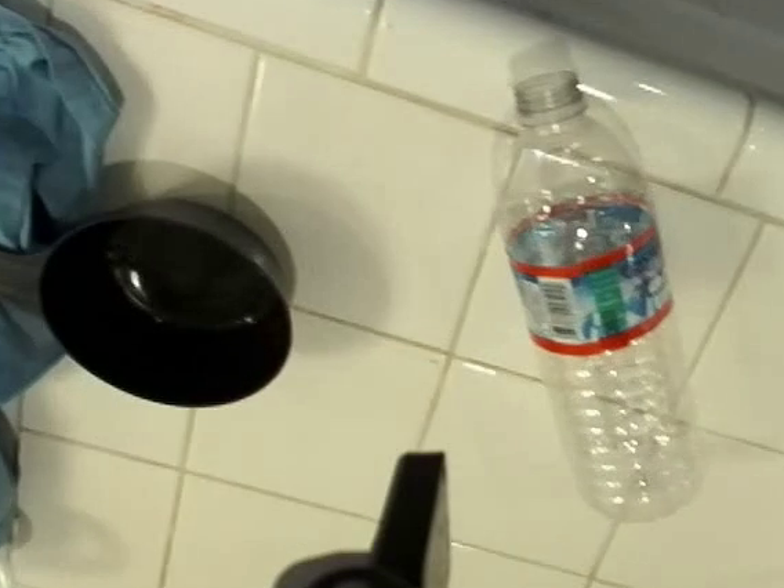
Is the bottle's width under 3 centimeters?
no
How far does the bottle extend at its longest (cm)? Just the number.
22.7
